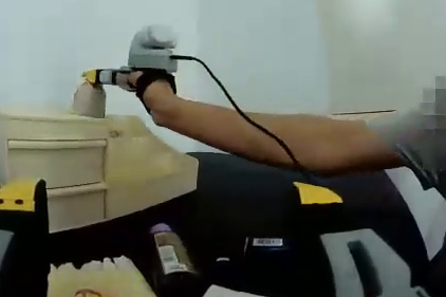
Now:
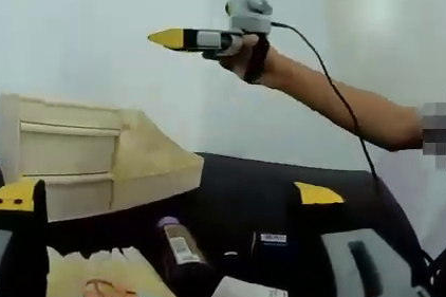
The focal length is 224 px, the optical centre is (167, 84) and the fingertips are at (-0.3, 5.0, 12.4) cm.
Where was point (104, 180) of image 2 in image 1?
[96, 190]
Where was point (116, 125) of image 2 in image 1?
[104, 135]
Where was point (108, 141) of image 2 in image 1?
[97, 151]
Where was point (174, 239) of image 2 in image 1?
[163, 248]
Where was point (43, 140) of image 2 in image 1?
[33, 153]
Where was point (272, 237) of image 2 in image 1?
[266, 241]
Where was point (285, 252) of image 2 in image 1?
[281, 254]
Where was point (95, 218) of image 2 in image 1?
[91, 227]
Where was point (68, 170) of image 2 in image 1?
[60, 183]
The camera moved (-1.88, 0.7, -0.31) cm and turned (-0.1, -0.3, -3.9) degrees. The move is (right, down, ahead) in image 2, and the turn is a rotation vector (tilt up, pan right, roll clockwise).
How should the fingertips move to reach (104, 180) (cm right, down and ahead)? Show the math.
Match in image 1: (96, 190)
Lens distortion: too large to triangulate
Estimated depth ≈ 26.0 cm
Right of the camera ≈ -8.1 cm
Down from the camera ≈ 12.3 cm
From the fingertips = (right, down, depth) − fingertips = (-8.1, 12.3, 26.0) − (-0.3, 5.0, 12.4) = (-7.8, 7.3, 13.6) cm
Between the fingers? no
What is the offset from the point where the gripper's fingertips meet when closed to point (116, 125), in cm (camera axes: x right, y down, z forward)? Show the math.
Match in image 1: (104, 135)
Lens distortion: too large to triangulate
Estimated depth ≈ 27.7 cm
Right of the camera ≈ -6.4 cm
Down from the camera ≈ 5.2 cm
From the fingertips = (right, down, depth) − fingertips = (-6.4, 5.2, 27.7) − (-0.3, 5.0, 12.4) = (-6.1, 0.2, 15.3) cm
Between the fingers? no
